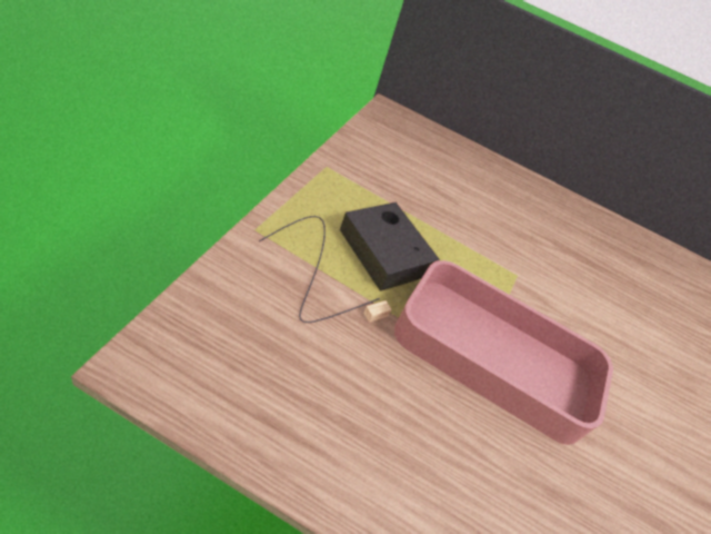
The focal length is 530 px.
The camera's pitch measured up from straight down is 44°.
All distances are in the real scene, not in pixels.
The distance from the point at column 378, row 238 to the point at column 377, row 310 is 16 cm.
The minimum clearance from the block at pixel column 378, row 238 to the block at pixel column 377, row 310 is 4 cm.
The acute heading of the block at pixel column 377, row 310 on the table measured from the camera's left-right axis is 28°.
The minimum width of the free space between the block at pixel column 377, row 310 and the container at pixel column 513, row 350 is 2 cm.
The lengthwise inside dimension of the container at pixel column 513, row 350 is 36 cm.
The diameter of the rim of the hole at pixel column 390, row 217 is 4 cm.
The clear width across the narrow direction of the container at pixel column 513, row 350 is 17 cm.
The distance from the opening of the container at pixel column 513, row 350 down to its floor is 6 cm.
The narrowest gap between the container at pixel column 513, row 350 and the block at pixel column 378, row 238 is 1 cm.
